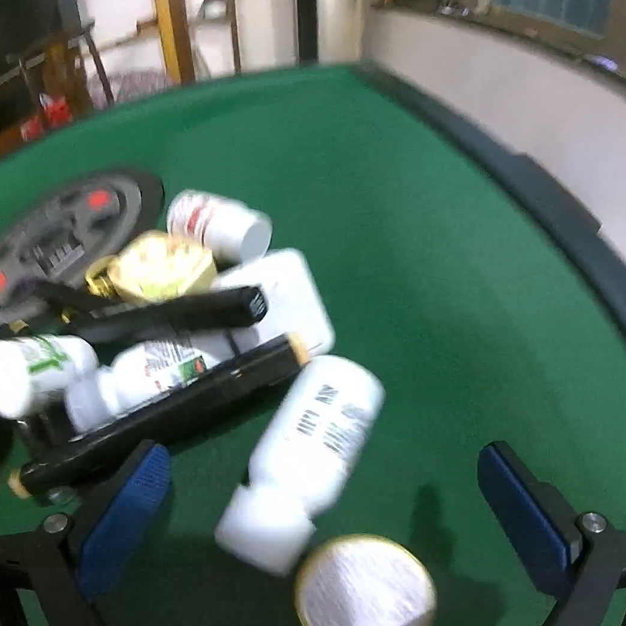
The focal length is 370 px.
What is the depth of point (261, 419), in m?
0.16
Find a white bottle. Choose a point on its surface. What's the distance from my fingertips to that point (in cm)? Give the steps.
Where the fingertips would meet: at (326, 436), depth: about 12.9 cm
White bottle: at (304, 459), depth: about 11.7 cm
Forward = object depth - fingertip depth = 11.7 - 12.9 = -1.2 cm
Right of the fingertips: about -0.8 cm
Down from the fingertips: about 0.4 cm
Distance = sqrt(forward^2 + right^2 + down^2) = sqrt((-1.2)^2 + (-0.8)^2 + 0.4^2) = 1.5 cm
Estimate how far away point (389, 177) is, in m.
0.28
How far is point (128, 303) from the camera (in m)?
0.19
